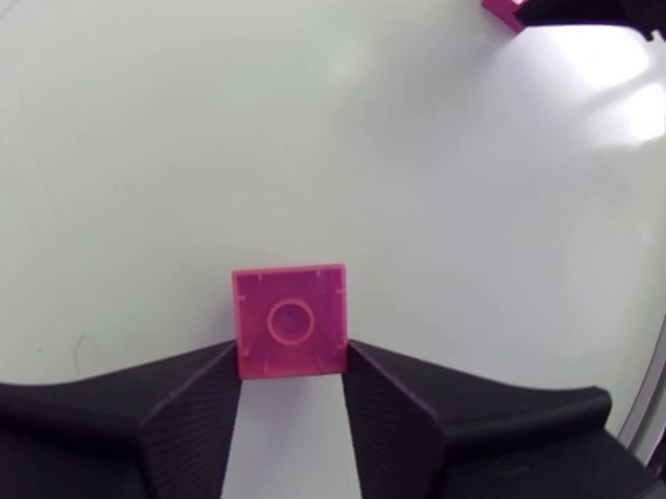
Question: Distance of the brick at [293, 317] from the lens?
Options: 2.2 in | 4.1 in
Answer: 4.1 in

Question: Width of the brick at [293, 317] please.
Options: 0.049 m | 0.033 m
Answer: 0.033 m

